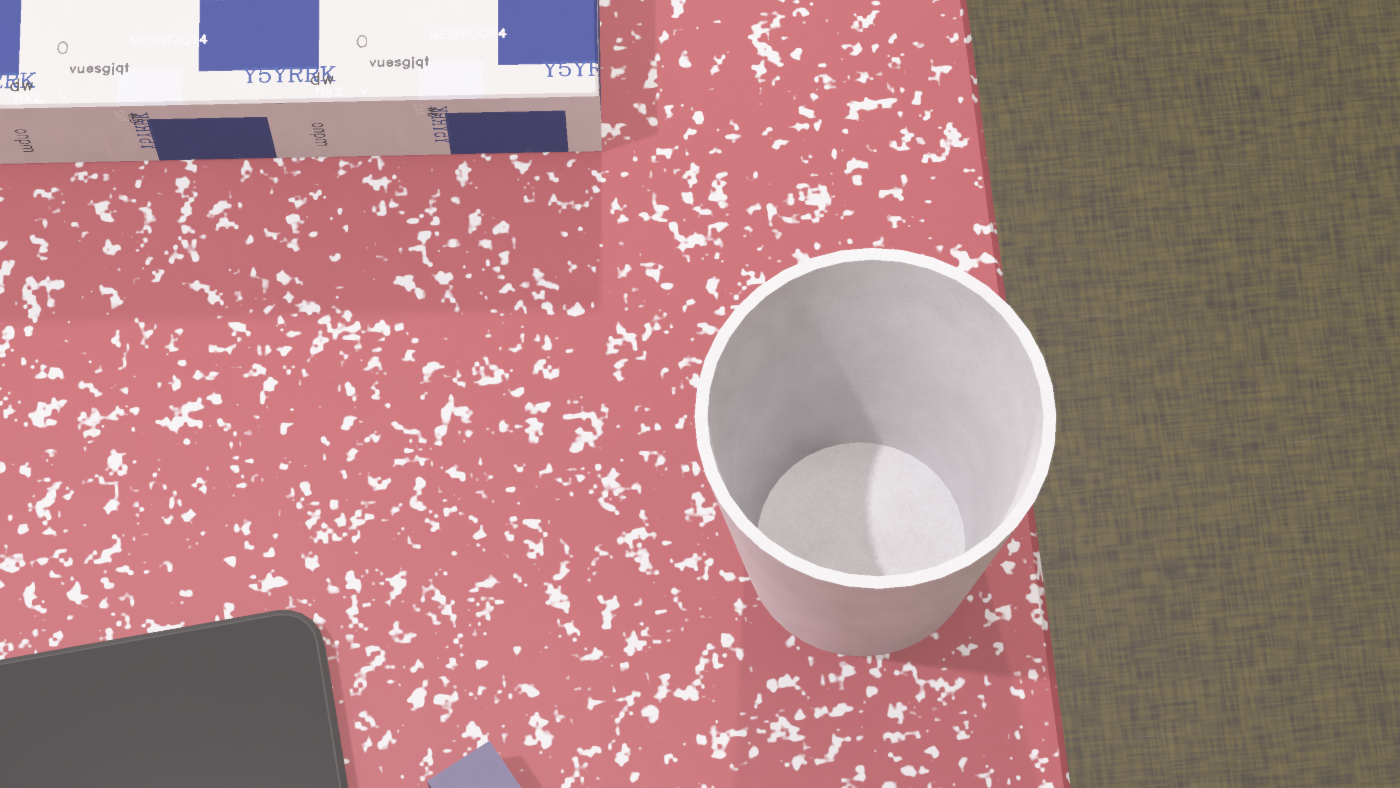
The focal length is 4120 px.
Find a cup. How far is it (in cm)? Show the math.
Location: (872, 442)
Edges: (753, 584), (977, 280)
Apparent size = sqrt((977 - 753)**2 + (584 - 280)**2) = 378 px
Actual size ~ 9.6 cm
Depth = focal length * actual size / apparent size = 4120 * 9.6 / 378 = 104.6 cm
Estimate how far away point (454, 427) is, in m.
1.083
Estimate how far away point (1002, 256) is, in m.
2.097
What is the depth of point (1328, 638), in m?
2.028
